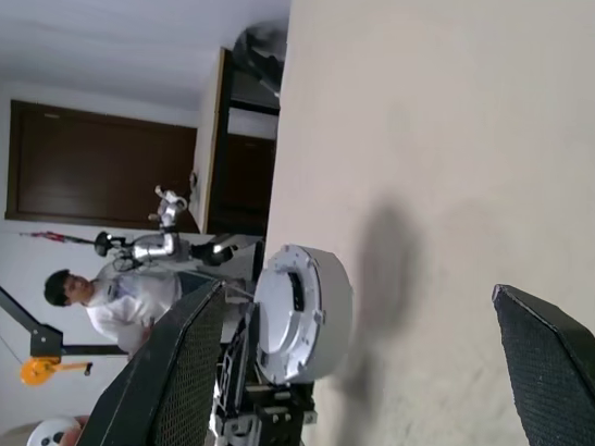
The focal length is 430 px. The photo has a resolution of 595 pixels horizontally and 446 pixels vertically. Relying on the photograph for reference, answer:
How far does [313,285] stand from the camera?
24.3 centimetres

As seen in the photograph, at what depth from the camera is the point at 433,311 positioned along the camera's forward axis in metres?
0.25

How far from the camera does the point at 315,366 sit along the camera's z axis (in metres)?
0.24

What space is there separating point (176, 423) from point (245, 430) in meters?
0.23

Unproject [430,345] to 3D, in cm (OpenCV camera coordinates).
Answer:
(7.8, 7.2, 24.8)

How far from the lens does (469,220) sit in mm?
226

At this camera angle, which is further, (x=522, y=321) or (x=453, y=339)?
(x=453, y=339)

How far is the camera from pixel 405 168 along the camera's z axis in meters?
0.30

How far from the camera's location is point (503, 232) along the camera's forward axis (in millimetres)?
202

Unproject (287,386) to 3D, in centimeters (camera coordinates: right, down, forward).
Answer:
(-0.6, 10.8, 28.0)

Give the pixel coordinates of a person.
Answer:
(119, 294)

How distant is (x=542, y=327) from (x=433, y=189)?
0.19m

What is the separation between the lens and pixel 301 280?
0.25 metres

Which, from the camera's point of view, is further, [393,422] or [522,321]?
[393,422]

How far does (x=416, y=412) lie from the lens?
0.26 metres

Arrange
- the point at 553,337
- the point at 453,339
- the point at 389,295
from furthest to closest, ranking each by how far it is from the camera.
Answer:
the point at 389,295
the point at 453,339
the point at 553,337

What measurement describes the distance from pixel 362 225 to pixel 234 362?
0.496ft

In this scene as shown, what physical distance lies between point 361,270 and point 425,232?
0.304ft
